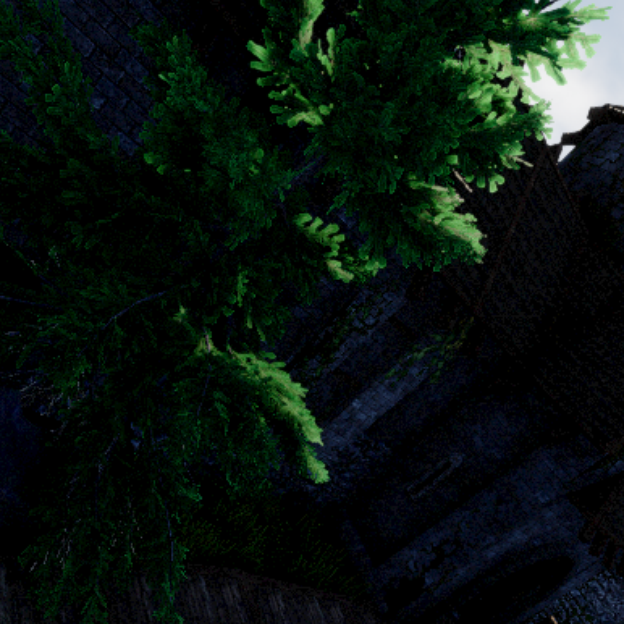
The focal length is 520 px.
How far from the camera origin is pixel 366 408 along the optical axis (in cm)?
1102

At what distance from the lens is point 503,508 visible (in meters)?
10.4

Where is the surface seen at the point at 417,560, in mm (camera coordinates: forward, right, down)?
(10959, 2368, 5592)

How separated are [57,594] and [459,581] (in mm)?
9436

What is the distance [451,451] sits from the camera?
39.6ft

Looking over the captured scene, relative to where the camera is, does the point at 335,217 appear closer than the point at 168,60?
No

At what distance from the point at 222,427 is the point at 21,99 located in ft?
16.4

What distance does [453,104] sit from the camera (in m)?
3.49

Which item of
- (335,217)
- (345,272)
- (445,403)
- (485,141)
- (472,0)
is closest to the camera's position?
(472,0)

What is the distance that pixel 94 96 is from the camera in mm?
6482

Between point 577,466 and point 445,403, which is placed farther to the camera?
point 445,403

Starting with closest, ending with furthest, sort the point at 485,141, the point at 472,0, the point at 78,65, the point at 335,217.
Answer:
the point at 472,0 → the point at 78,65 → the point at 485,141 → the point at 335,217

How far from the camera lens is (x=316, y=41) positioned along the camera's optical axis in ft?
22.9

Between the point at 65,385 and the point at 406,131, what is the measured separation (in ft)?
8.84

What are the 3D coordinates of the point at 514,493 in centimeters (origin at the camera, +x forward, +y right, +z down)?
(1046, 421, 384)

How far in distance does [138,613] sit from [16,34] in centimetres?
633

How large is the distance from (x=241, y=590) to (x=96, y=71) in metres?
7.71

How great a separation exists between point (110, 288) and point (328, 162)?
263 cm

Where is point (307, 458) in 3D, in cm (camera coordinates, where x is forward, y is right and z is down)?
(395, -3, 117)

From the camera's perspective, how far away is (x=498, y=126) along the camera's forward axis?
5008 millimetres

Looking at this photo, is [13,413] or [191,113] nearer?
[191,113]

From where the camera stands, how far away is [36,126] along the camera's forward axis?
642 centimetres

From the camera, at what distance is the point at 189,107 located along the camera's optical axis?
3388 millimetres
